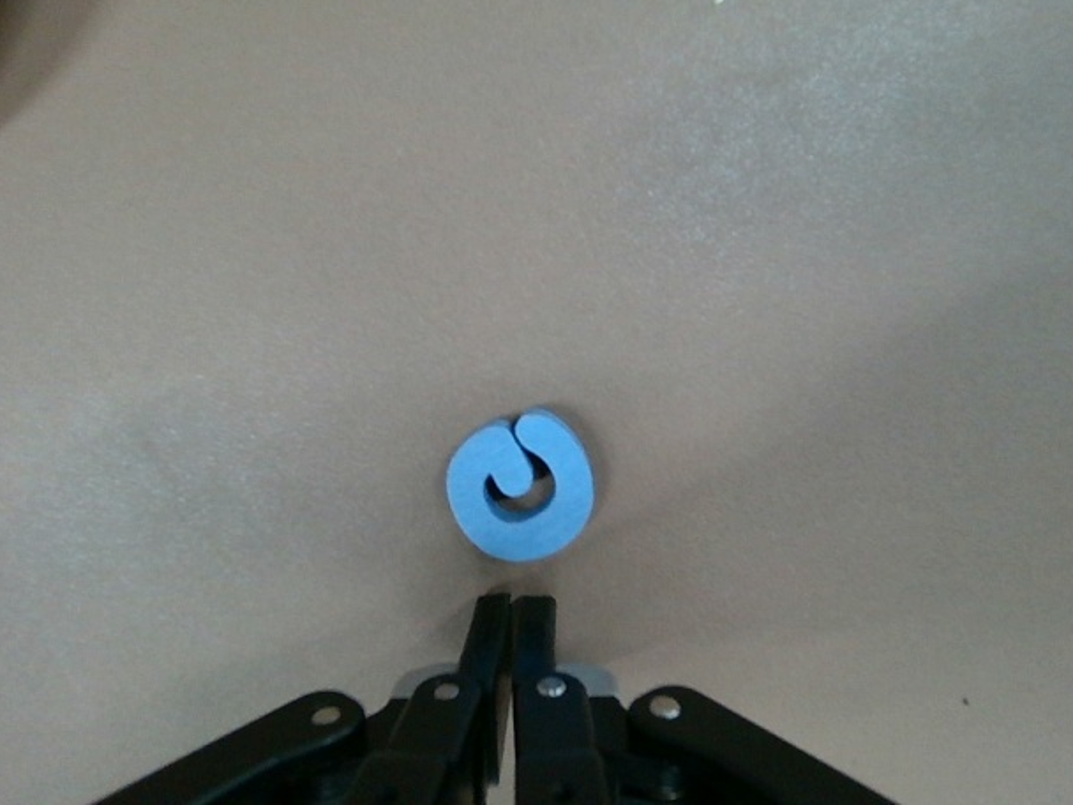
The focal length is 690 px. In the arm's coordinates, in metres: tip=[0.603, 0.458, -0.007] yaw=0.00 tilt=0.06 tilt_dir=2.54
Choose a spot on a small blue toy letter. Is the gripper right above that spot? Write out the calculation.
Small blue toy letter: pixel (495, 452)
Going straight down, the gripper lands at: (515, 632)
Offset right in the picture ≈ -0.003 m
Offset up in the picture ≈ 0.046 m
Picture right, in the arm's axes = (cos(yaw), sin(yaw)) = (cos(0.00), sin(0.00)) = (1.000, 0.000)
Picture up, in the arm's axes = (-sin(yaw), cos(yaw)) = (0.000, 1.000)
Move = offset right × picture right + offset up × picture up = -0.003 × (1.000, 0.000) + 0.046 × (0.000, 1.000) = (-0.003, 0.046) m
Target = tip + move = (0.603, 0.458) + (-0.003, 0.046) = (0.600, 0.504) m
Length of the move = √((-0.003)² + 0.046²) = 0.046 m
Lined up (within 0.02 m)? 0.046 ≥ 0.02, so no
